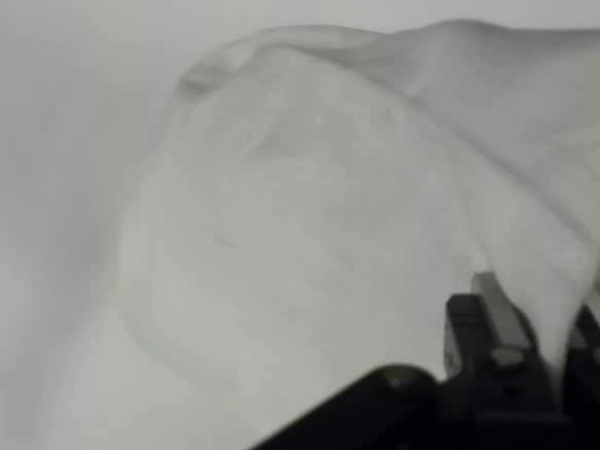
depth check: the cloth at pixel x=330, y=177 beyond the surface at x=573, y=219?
yes
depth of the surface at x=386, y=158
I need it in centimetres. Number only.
19.1
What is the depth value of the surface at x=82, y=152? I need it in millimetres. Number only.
389
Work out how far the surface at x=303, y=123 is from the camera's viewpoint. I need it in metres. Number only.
0.202
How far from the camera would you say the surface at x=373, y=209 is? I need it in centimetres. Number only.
19.2
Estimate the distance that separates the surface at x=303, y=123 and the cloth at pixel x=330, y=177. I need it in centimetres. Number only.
1.7
